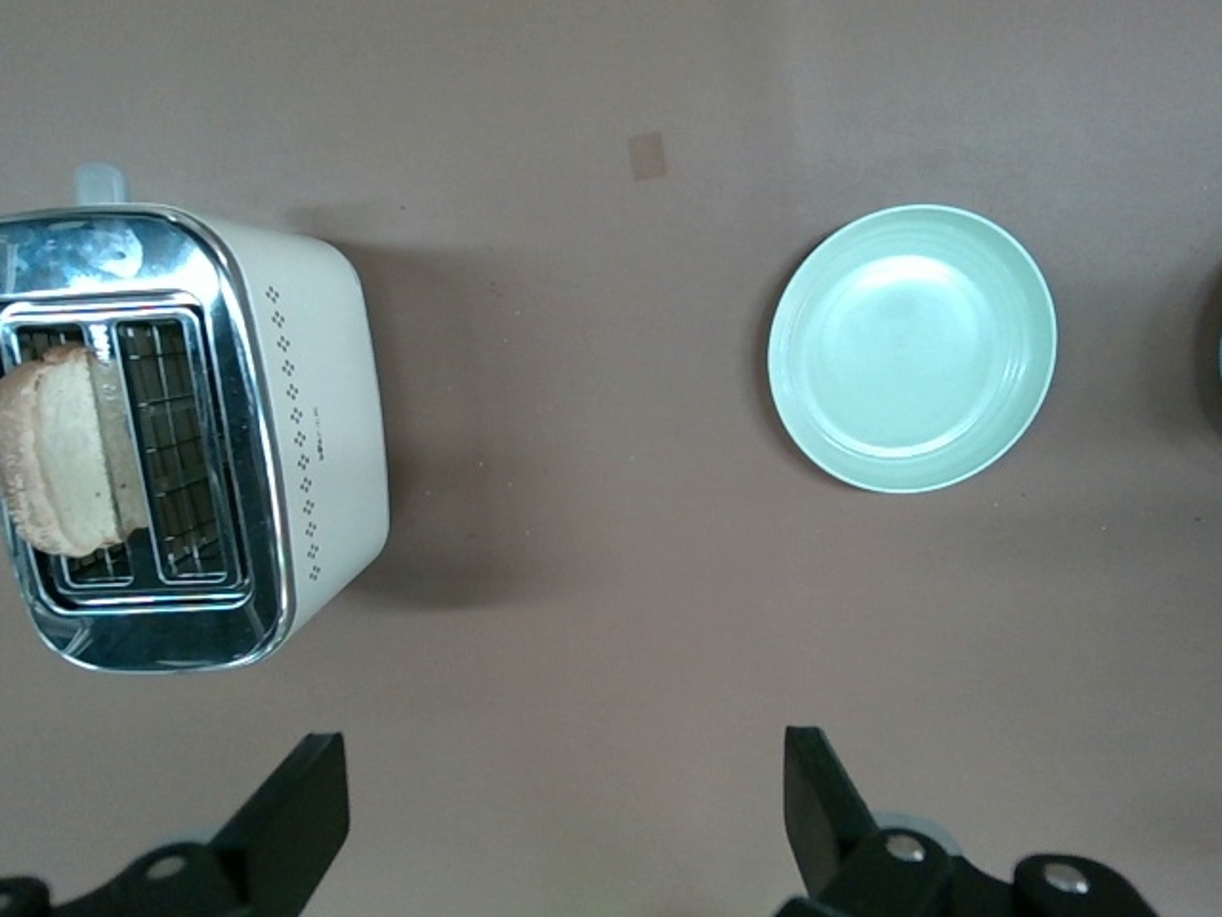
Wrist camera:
1. Is the horizontal gap from the toaster to the right edge bigger than half the image width? Format: JSON
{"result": "yes"}
2. If this photo were cropped to just its left half, would most of the toaster survive the crop? Format: JSON
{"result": "yes"}
